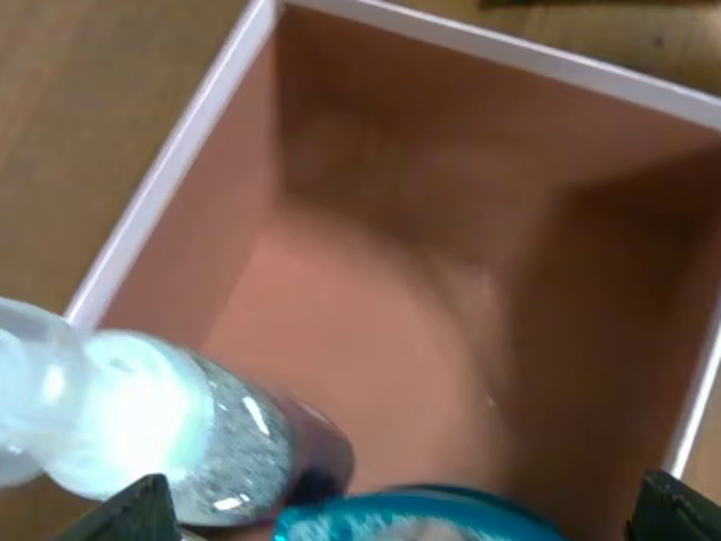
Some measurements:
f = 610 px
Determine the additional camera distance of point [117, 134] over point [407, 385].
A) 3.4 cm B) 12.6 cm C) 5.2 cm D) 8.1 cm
D
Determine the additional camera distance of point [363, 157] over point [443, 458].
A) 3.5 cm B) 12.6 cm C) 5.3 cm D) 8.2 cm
C
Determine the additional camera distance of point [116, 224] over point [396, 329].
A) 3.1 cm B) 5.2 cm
B
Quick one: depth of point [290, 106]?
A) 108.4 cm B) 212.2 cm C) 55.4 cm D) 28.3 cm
D
